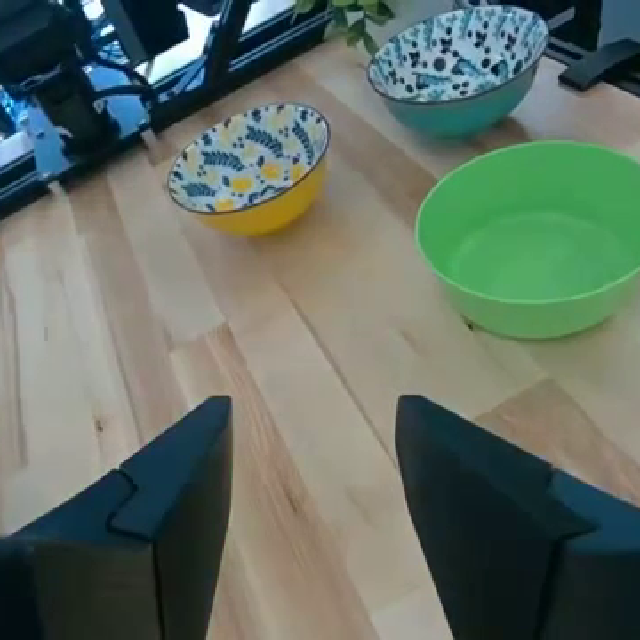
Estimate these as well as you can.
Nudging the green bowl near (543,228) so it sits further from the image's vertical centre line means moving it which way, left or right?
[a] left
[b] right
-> b
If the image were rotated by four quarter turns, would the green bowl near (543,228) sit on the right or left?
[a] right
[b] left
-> a
